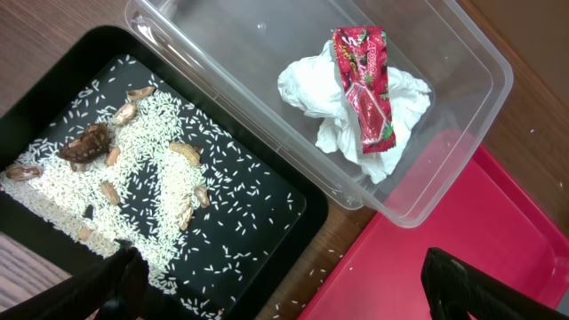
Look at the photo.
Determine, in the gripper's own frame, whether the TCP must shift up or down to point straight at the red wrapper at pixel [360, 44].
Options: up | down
up
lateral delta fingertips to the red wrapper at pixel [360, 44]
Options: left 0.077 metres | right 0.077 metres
right 0.077 metres
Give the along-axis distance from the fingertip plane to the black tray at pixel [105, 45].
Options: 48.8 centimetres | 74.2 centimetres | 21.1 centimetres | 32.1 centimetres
21.1 centimetres
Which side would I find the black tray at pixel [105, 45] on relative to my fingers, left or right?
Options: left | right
left
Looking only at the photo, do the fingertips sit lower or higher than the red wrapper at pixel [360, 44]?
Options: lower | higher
lower
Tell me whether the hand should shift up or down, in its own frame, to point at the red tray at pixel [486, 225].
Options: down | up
down
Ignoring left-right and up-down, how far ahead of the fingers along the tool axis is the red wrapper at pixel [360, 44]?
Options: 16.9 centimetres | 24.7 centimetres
24.7 centimetres
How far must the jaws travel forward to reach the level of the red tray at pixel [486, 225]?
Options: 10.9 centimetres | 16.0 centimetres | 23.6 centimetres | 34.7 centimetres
23.6 centimetres
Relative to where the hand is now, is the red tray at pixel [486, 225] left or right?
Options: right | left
right
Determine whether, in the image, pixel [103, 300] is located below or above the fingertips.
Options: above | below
below
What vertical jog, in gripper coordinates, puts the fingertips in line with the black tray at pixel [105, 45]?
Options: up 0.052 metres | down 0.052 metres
up 0.052 metres
